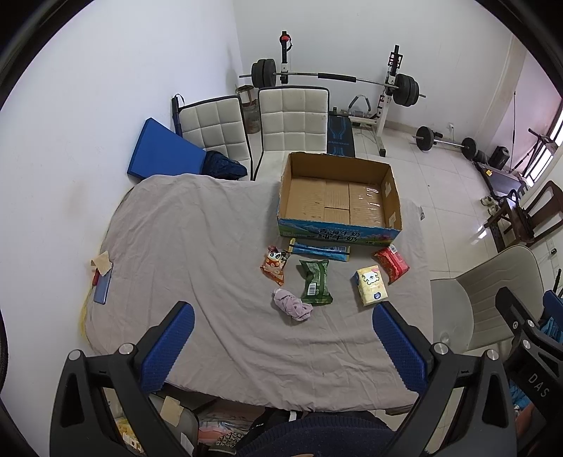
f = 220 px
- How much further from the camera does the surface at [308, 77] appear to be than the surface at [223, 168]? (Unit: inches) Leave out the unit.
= 21.9
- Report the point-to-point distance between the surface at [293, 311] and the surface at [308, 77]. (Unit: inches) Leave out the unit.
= 86.0
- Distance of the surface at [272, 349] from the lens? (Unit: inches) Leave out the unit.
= 19.0
